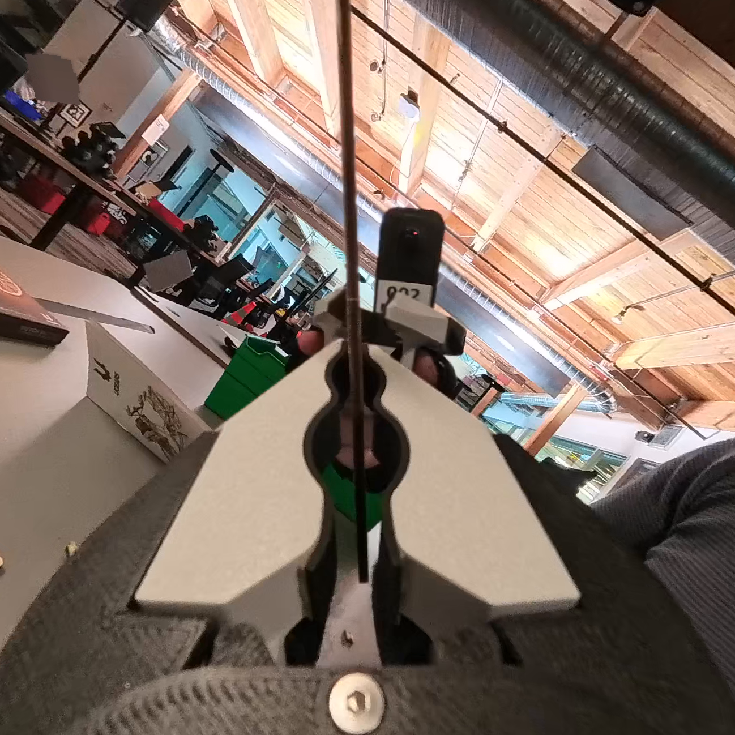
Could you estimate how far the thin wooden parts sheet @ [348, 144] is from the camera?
It's roughly 111 millimetres from the lens.
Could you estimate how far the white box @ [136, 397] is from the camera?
It's roughly 326 millimetres from the lens.
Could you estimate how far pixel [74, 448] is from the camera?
It's roughly 287 millimetres from the lens.
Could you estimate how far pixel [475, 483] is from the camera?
It's roughly 83 millimetres from the lens.
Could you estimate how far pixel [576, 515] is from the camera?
It's roughly 77 millimetres from the lens.
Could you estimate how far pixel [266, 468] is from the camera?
It's roughly 86 millimetres from the lens.
